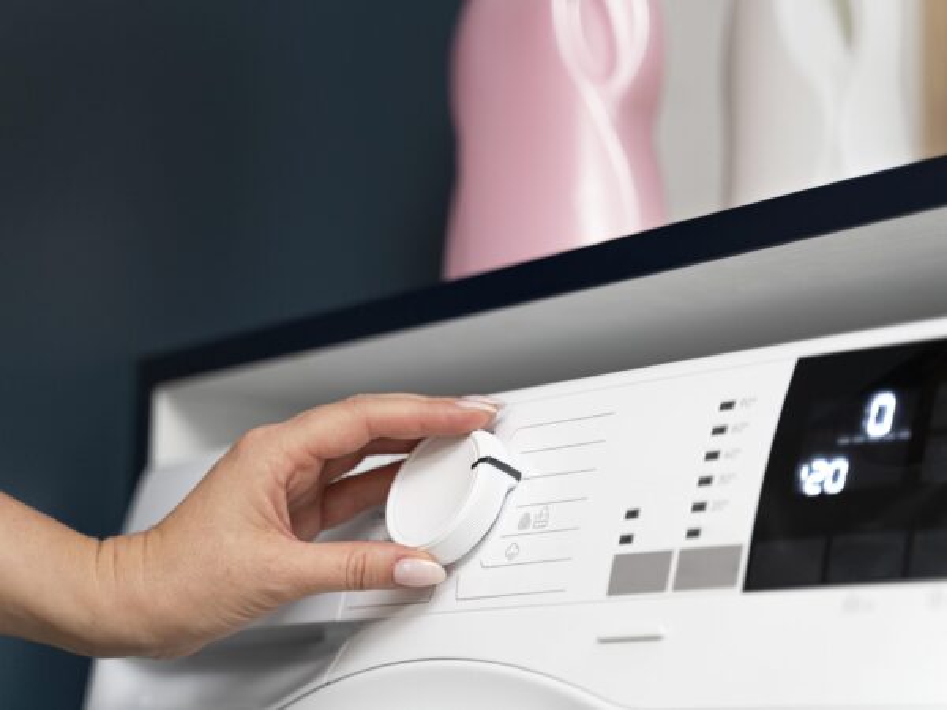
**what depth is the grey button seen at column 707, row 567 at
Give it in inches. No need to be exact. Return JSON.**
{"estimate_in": 25}

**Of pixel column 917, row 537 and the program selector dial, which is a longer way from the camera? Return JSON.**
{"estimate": "program selector dial"}

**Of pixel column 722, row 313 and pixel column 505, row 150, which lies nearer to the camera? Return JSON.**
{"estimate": "pixel column 722, row 313"}

